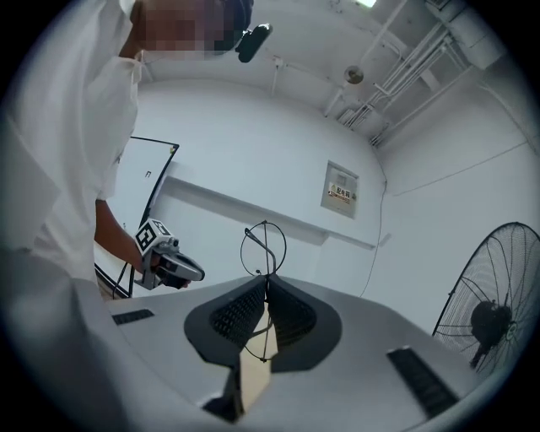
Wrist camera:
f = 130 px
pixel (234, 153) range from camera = 1.12 meters
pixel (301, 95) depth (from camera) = 1.36 meters
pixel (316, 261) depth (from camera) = 1.24 meters
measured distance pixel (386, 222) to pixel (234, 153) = 1.87 meters
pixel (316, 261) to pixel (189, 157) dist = 1.63 meters
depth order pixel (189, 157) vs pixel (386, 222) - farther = Pixel (386, 222)
